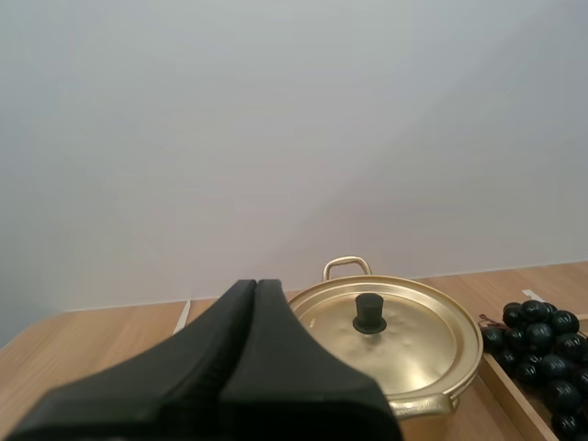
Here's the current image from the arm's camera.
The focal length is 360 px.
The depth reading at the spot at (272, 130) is 44.5 centimeters.
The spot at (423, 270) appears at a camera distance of 52.2 centimeters.
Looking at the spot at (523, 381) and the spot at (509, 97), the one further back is the spot at (509, 97).
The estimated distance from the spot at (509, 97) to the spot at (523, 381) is 33.3 centimeters.
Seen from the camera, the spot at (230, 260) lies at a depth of 50.4 centimeters.
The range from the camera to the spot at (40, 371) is 39.6 centimeters.
